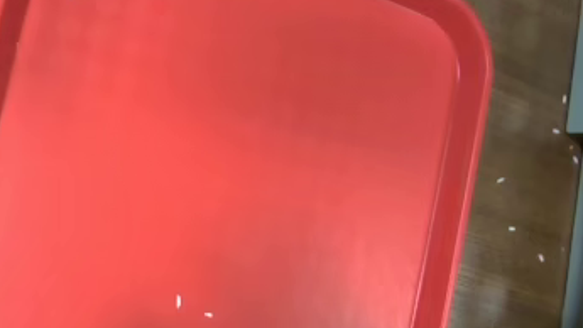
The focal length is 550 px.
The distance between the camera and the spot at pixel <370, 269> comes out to 35.1 centimeters.
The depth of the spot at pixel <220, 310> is 30.4 centimeters.
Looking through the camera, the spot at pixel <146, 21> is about 29.7 centimeters away.
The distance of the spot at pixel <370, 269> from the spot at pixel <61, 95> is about 21.1 centimeters.
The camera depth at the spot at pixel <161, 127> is 29.6 centimeters.
